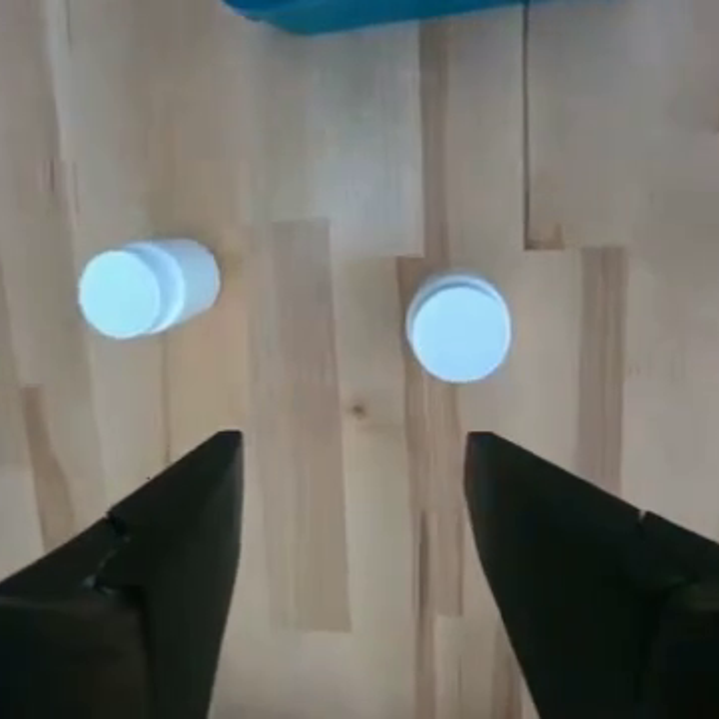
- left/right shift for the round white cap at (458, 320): right: 4.4 centimeters
